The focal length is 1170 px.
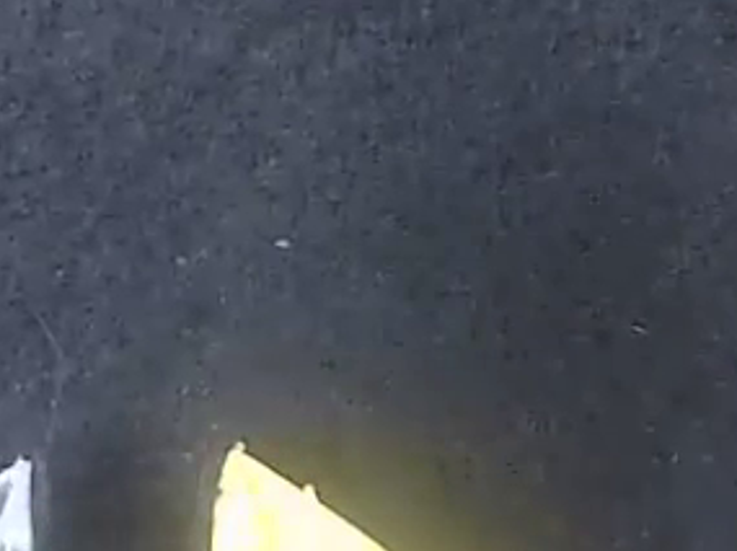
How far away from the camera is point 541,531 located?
15.8cm

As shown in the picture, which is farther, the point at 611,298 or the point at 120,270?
the point at 611,298

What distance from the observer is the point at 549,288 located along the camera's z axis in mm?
159

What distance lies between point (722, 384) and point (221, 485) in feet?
0.235

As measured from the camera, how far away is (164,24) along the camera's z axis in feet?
0.457

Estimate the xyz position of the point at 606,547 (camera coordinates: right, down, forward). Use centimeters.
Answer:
(3.1, 3.6, 16.1)

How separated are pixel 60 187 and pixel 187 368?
0.026 meters

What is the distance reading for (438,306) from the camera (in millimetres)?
152

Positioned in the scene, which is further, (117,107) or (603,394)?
(603,394)

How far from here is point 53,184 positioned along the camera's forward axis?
5.28 inches

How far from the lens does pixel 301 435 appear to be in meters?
0.145

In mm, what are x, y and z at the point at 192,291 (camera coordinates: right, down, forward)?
(-21, 2, 140)

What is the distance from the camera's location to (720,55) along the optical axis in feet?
0.553

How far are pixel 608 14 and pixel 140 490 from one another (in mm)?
86

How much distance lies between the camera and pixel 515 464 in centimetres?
15.6

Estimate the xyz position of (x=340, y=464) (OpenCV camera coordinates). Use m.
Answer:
(-0.003, 0.024, 0.147)

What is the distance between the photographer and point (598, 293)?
161 mm

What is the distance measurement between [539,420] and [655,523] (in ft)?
0.073

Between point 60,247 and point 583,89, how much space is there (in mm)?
71

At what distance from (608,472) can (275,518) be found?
5.9 centimetres
